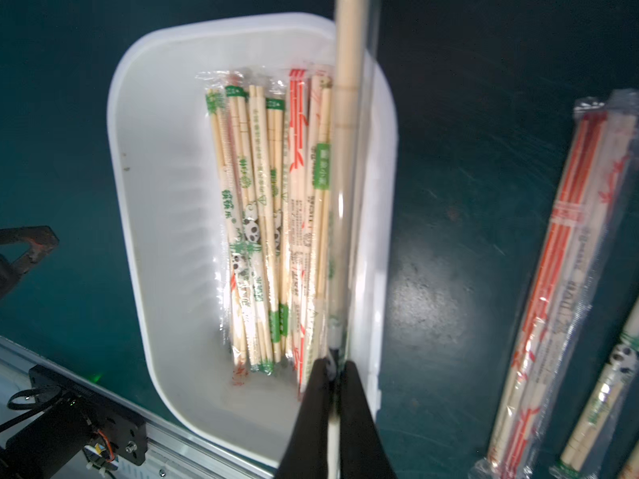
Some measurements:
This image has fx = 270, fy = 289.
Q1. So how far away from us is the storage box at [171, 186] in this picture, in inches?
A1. 7.3 inches.

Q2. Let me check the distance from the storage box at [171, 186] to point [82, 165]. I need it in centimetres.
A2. 14.7 centimetres.

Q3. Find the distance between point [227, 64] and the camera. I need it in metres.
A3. 0.160 metres.

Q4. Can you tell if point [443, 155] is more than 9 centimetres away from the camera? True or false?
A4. True.

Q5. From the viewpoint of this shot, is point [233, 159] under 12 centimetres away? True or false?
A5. False.

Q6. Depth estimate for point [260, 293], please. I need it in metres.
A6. 0.200 metres.

